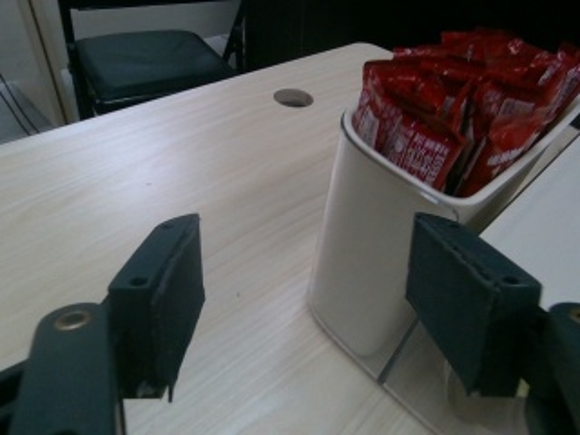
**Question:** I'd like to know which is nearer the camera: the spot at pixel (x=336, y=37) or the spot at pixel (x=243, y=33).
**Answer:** That's the spot at pixel (x=243, y=33).

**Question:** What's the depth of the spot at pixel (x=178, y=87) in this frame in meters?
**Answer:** Its depth is about 1.015m.

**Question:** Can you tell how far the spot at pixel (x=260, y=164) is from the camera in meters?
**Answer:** About 0.378m.

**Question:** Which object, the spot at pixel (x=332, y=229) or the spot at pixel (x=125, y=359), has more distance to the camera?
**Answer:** The spot at pixel (x=332, y=229) is deeper.

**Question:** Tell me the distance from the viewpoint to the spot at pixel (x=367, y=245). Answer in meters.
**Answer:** Roughly 0.185m from the viewpoint.

